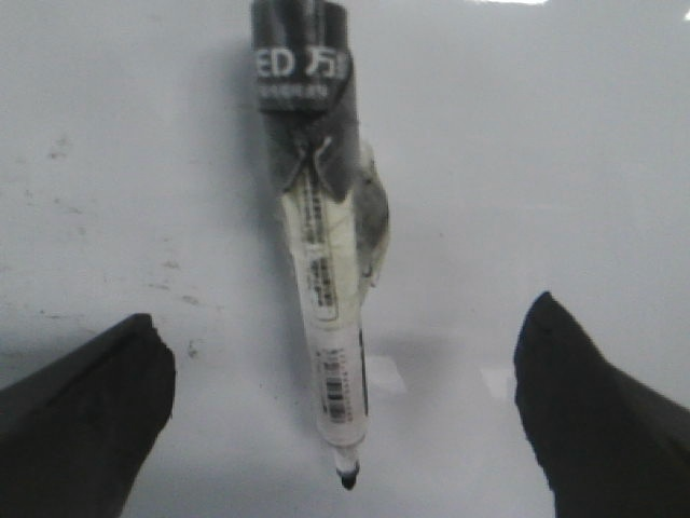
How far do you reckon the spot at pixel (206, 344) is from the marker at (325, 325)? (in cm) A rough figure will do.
It's about 5 cm.
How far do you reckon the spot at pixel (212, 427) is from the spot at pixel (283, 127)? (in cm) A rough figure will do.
It's about 11 cm.
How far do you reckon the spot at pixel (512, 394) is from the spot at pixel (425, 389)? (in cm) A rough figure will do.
It's about 3 cm.
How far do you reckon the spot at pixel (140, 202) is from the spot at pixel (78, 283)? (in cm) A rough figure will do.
It's about 3 cm.
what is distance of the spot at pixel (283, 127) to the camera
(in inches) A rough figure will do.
I'd estimate 4 in.
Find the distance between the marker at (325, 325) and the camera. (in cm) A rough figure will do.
13 cm, roughly.
